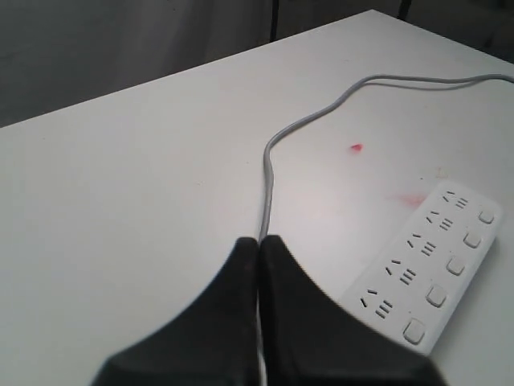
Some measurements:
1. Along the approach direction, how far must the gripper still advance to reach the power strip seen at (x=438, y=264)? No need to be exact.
19 centimetres
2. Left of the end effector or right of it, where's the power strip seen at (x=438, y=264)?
right
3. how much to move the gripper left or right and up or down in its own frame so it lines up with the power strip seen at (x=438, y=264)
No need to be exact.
right 15 centimetres; down 12 centimetres
